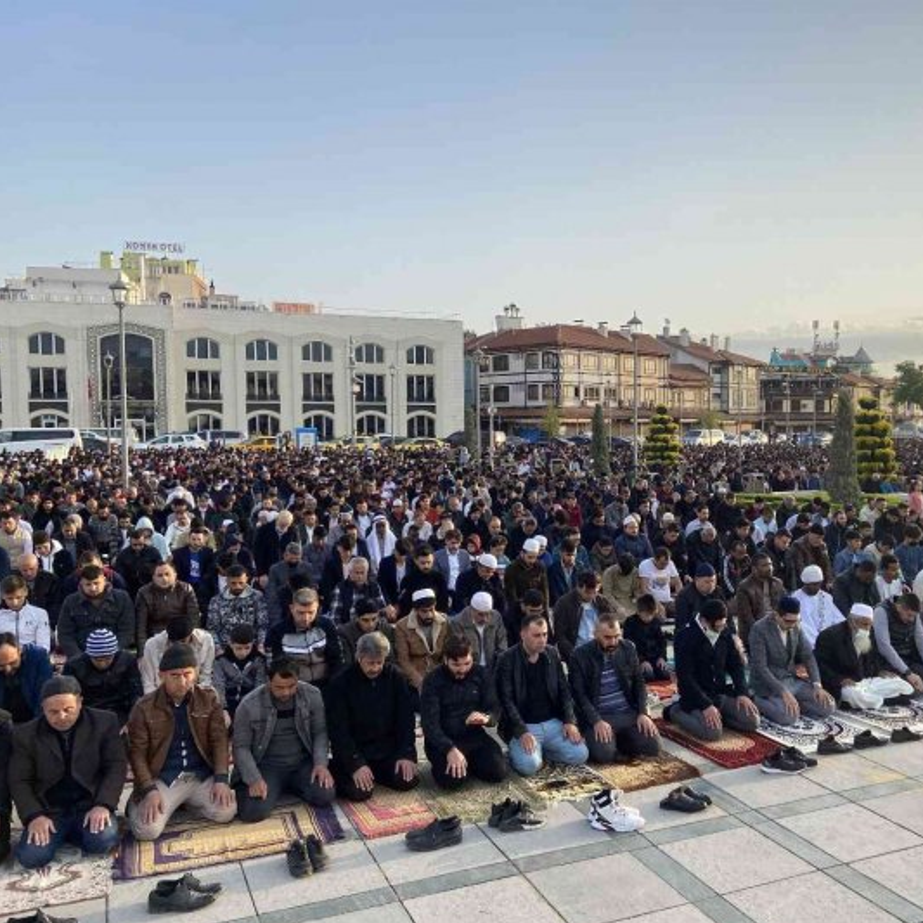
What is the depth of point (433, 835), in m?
6.45
